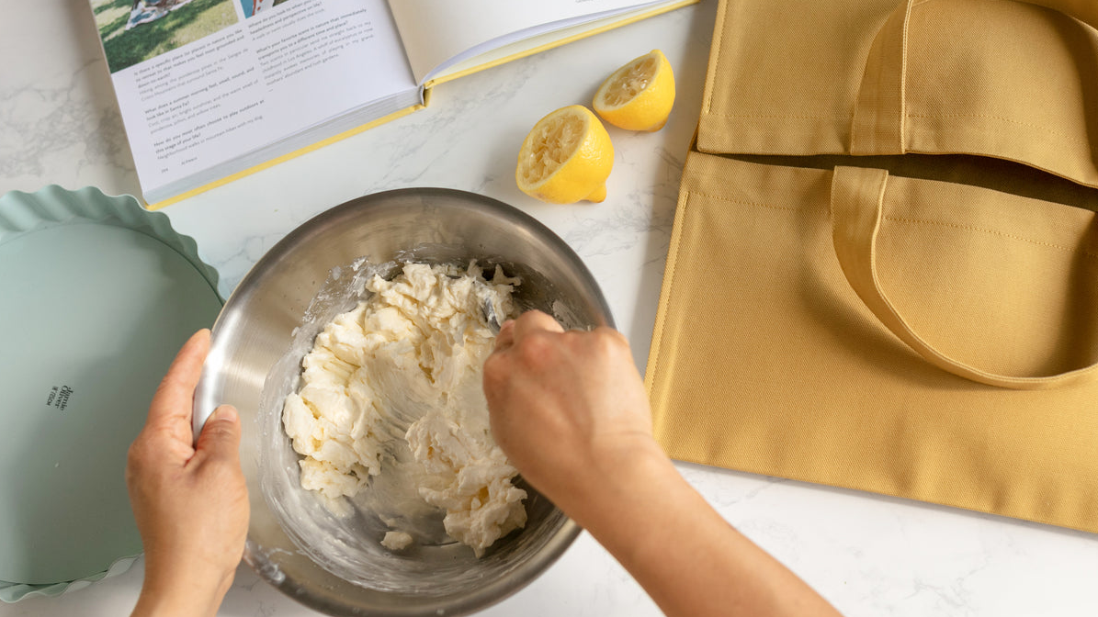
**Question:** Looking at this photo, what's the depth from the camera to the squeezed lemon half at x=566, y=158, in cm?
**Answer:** That's 64.1cm.

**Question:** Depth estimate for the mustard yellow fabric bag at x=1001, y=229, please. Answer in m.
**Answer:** Close to 0.642m.

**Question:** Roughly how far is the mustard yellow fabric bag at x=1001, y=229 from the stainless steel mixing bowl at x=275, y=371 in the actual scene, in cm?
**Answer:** About 45.2cm apart.

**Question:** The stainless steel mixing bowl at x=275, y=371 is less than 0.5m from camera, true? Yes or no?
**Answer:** No.

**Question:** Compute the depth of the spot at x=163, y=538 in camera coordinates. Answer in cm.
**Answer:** Somewhere near 52.7cm.

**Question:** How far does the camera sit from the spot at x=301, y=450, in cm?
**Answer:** Around 61.3cm.

